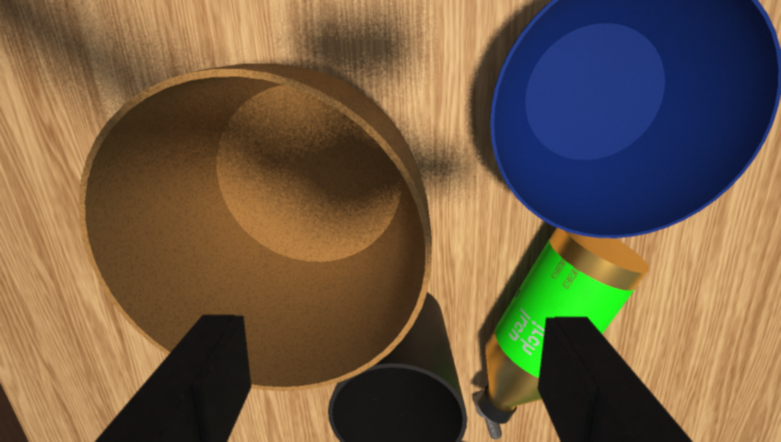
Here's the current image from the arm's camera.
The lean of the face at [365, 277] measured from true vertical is 15°.
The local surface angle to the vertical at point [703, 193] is 8°.
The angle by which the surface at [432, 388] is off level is 83°.
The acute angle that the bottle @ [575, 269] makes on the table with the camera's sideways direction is 69°.
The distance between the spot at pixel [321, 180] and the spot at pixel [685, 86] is 0.25 m.
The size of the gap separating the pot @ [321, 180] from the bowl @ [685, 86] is 0.04 m.
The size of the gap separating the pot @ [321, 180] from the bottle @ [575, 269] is 0.09 m.
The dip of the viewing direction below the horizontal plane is 66°.
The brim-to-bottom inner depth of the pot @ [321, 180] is 0.12 m.
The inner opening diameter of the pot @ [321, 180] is 0.18 m.
